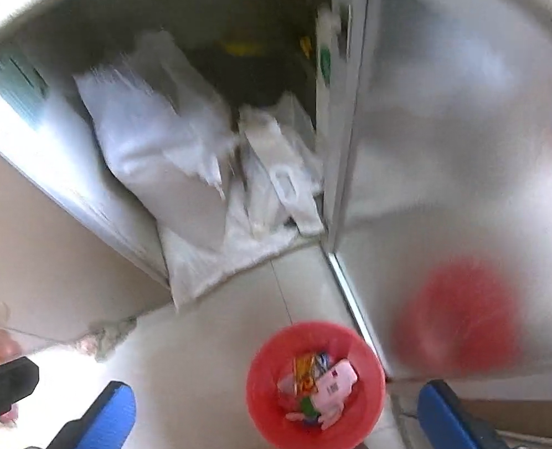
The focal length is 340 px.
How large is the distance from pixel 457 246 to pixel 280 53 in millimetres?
391

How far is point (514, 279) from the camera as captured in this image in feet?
0.583

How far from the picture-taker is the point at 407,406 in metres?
0.516

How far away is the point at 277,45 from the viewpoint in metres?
0.467

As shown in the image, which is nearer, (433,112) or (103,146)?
(433,112)

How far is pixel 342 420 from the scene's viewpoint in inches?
22.85

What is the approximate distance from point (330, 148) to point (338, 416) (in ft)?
1.717

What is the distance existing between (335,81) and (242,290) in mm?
574

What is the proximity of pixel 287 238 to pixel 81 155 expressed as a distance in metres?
0.430

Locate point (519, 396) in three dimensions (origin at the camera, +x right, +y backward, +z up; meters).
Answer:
(0.186, -0.182, -0.119)

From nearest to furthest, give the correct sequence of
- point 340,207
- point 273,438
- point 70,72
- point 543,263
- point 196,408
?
point 543,263 → point 70,72 → point 273,438 → point 340,207 → point 196,408

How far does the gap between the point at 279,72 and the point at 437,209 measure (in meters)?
0.363

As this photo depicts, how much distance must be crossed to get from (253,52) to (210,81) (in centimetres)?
8.4

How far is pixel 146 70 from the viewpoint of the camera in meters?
0.414

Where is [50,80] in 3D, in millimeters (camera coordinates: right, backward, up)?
(-301, -357, 212)

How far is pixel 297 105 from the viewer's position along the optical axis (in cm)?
53.0

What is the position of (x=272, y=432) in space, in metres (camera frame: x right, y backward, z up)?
(-0.007, -0.477, -0.335)

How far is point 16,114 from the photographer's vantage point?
0.274m

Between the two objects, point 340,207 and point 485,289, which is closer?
point 485,289

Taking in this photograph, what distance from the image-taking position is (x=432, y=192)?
0.259m

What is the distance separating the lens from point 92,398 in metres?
0.708

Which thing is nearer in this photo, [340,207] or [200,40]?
[200,40]

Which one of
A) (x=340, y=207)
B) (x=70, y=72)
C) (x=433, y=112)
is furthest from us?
(x=340, y=207)
